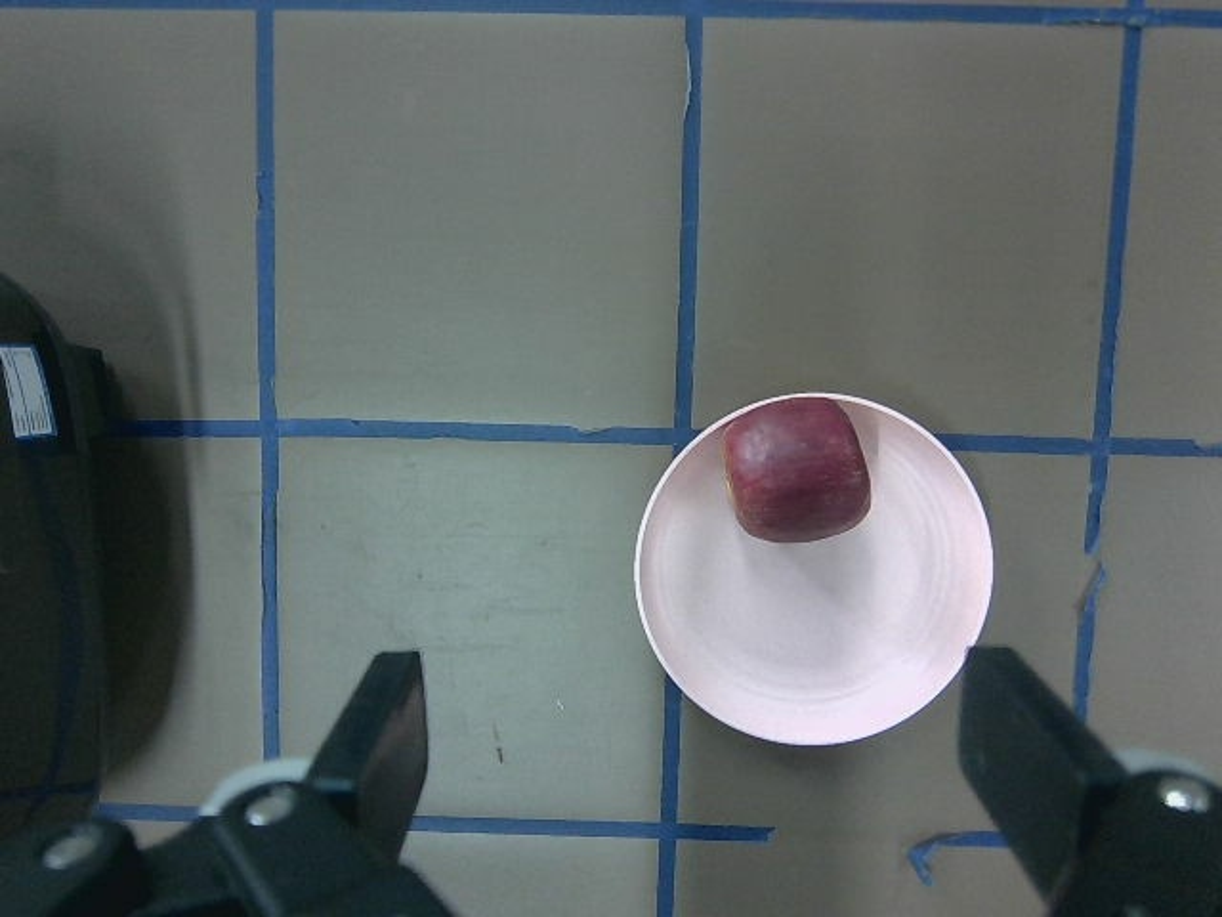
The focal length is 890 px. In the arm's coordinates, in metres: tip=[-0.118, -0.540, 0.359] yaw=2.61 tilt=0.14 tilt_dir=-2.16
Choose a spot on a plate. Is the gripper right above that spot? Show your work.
Plate: pixel (816, 640)
Going straight down, the gripper lands at: (657, 485)
Gap right in the image ~ 0.092 m
Gap up in the image ~ -0.095 m
Image right, in the arm's axes = (cos(yaw), sin(yaw)) = (cos(2.61), sin(2.61)) = (-0.862, 0.507)
Image up, in the arm's axes = (-sin(yaw), cos(yaw)) = (-0.507, -0.862)
Move = gap right * image right + gap up * image up = 0.092 * (-0.862, 0.507) + (-0.095) * (-0.507, -0.862) = (-0.031, 0.129) m
New position = tip + move = (-0.118, -0.540) + (-0.031, 0.129) = (-0.149, -0.411) m
Distance to move = sqrt((-0.031)**2 + 0.129**2) = 0.133 m
Lined up (within 0.02 m)? 0.133 >= 0.02, so no
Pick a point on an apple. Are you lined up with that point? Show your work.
Apple: pixel (791, 453)
Going straight down, the gripper lands at: (657, 485)
Gap right in the image ~ 0.066 m
Gap up in the image ~ 0.020 m
Image right, in the arm's axes = (cos(yaw), sin(yaw)) = (cos(2.61), sin(2.61)) = (-0.862, 0.507)
Image up, in the arm's axes = (-sin(yaw), cos(yaw)) = (-0.507, -0.862)
Move = gap right * image right + gap up * image up = 0.066 * (-0.862, 0.507) + 0.020 * (-0.507, -0.862) = (-0.067, 0.016) m
New position = tip + move = (-0.118, -0.540) + (-0.067, 0.016) = (-0.185, -0.524) m
Distance to move = sqrt((-0.067)**2 + 0.016**2) = 0.069 m
Lined up (within 0.02 m)? 0.069 >= 0.02, so no
